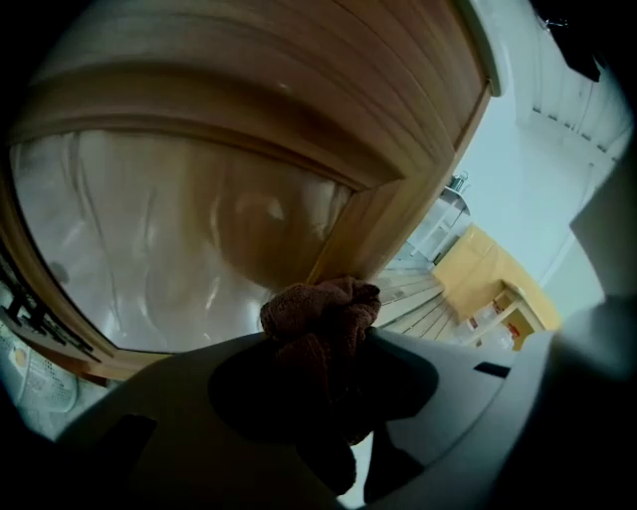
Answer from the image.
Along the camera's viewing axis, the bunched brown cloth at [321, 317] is 9.5 centimeters out.
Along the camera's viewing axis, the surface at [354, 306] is 10.3 centimeters out.
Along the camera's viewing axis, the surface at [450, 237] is 148.1 centimeters out.
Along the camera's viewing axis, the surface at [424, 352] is 6.2 centimeters out.
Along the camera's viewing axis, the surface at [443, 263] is 155.5 centimeters out.
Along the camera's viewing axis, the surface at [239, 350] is 6.9 centimeters out.
